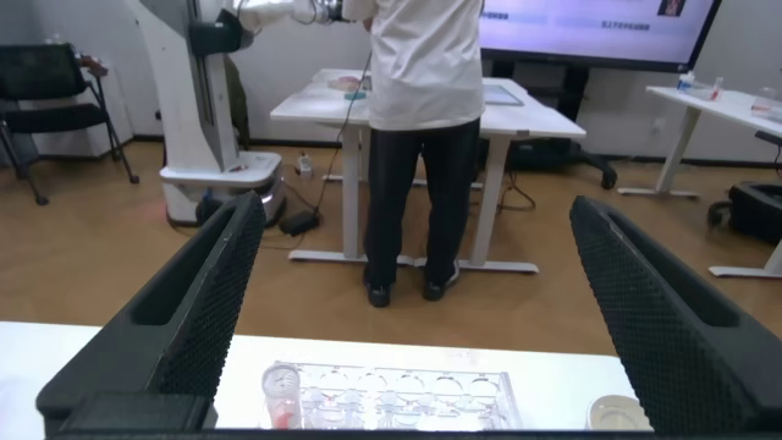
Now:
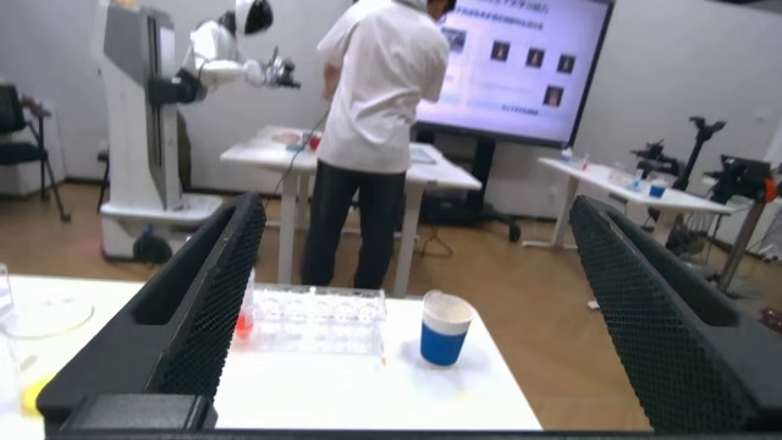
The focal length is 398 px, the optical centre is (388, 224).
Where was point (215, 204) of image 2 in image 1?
[273, 162]
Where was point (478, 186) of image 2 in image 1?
[580, 134]
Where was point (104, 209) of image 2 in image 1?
[163, 174]
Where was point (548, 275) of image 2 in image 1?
[653, 231]
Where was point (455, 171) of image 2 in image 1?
[546, 114]
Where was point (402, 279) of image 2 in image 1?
[483, 239]
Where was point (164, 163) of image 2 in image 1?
[216, 120]
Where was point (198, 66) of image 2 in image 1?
[236, 5]
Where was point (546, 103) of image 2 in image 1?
[662, 13]
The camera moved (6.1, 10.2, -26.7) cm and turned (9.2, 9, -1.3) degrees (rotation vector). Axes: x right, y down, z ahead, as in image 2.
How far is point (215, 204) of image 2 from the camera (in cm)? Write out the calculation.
Match in image 1: (273, 162)
Lens distortion: small
Corrected for the turn = (273, 162) rotated by (-9.2, -9, 1.3) degrees = (204, 221)
Parallax in y = 221 − 204 = 17 px
Pixels from centre = 221 − 224 = -3 px
Depth = (focal length × move down − pixels from centre × move ahead) ÷ parallax = (398 × 10.2 − (-3) × (-26.7)) ÷ 17 = (4059.6 − 80.1) ÷ 17 = 3979.5 ÷ 17 = 234.1 cm
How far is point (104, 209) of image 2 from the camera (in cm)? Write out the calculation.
Match in image 1: (163, 174)
Lens distortion: small
Corrected for the turn = (163, 174) rotated by (-9.2, -9, 1.3) degrees = (75, 230)
Parallax in x = 75 − 104 = -29 px
Pixels from centre = 75 − 388 = -313 px
Depth = (focal length × move right − pixels from centre × move ahead) ÷ parallax = (398 × 6.1 − (-313) × (-26.7)) ÷ (-29) = (2427.8 − 8357.1) ÷ (-29) = -5929.3 ÷ (-29) = 204.5 cm
